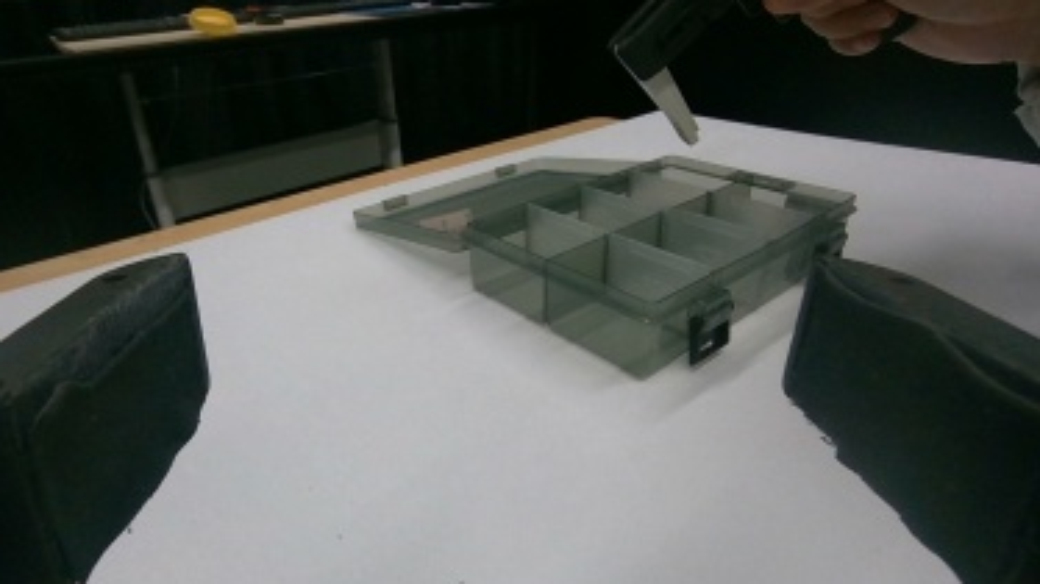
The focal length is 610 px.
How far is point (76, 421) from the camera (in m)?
0.067
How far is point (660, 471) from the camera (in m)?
0.228
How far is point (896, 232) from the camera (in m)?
0.410
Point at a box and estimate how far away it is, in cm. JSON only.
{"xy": [640, 251], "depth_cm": 30.8}
